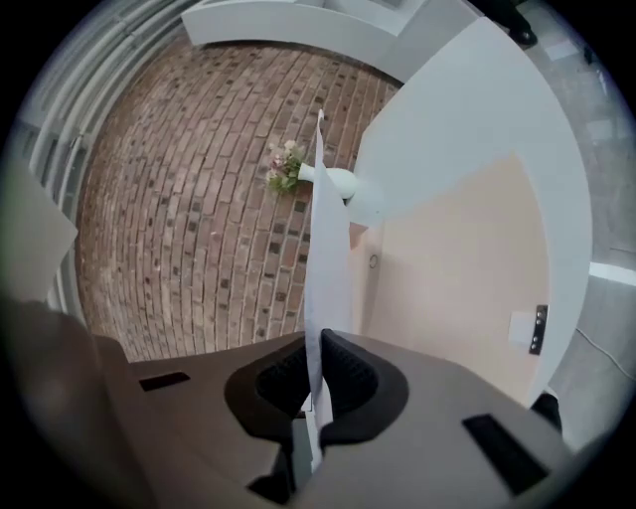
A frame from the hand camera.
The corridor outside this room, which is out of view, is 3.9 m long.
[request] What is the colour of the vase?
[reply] The vase is white.
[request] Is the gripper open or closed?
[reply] Closed around a thin sheet.
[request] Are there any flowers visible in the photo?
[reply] Yes, there are.
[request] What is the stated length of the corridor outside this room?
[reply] The corridor is stated to be 3.9 m long.
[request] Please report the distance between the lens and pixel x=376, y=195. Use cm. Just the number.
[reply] 36.7
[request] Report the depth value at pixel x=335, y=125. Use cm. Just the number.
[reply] 57.5
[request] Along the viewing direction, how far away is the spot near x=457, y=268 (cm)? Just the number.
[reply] 13.9
